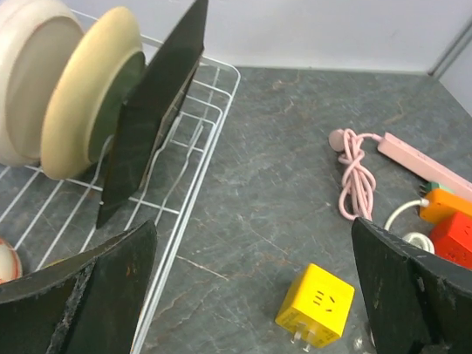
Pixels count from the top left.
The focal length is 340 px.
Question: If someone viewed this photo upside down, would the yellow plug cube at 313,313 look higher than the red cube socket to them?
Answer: yes

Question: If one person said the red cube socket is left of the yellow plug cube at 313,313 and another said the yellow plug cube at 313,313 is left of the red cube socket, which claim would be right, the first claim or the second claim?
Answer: the second claim

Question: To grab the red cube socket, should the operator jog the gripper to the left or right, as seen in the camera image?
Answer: right

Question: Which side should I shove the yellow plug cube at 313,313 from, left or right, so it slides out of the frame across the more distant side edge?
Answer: right

